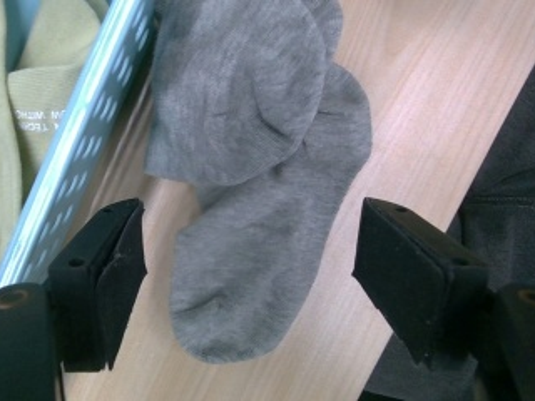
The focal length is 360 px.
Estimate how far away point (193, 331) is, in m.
0.17
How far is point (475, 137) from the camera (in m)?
0.18
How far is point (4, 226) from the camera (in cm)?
14.0
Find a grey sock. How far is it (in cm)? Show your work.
Position in the image: (241, 50)
Edge pixels: (152, 84), (320, 98)
Apparent span = √((320 − 152)² + (98 − 84)²) = 169 px
True span ≈ 6.5 cm
Distance from the camera = focal length × true span / apparent span = 360 × 6.5 / 169 = 13.8 cm
